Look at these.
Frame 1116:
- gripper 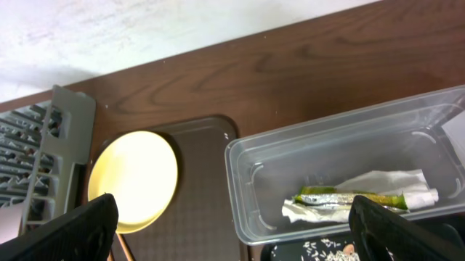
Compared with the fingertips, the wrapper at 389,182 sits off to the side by 0.22 m to the right.
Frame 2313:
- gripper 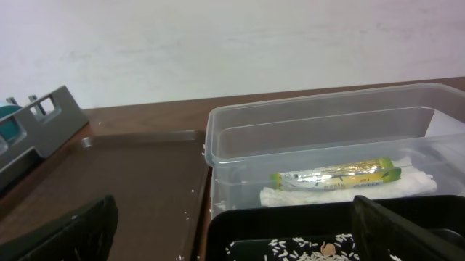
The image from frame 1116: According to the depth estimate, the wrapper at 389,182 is 0.32 m from the camera.
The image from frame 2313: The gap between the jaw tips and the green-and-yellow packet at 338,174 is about 0.21 m.
